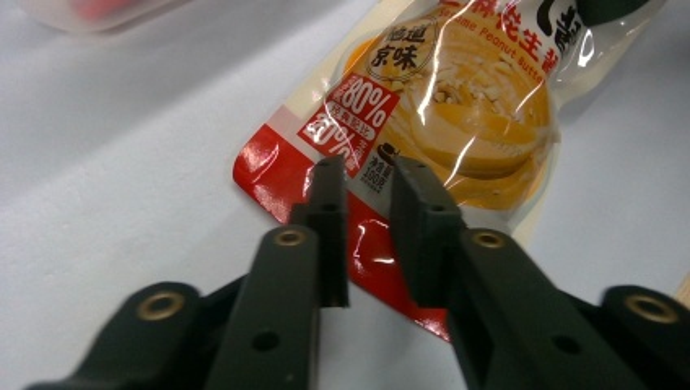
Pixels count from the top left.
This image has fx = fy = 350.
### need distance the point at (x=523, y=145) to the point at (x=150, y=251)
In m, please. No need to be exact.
0.11 meters

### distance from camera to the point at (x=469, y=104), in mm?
101 millimeters

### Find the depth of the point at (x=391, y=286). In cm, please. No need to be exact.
10 centimeters

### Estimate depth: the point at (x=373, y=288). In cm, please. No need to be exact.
10 centimeters

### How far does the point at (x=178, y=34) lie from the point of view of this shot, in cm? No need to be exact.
14 centimeters

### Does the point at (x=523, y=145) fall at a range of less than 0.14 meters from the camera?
yes

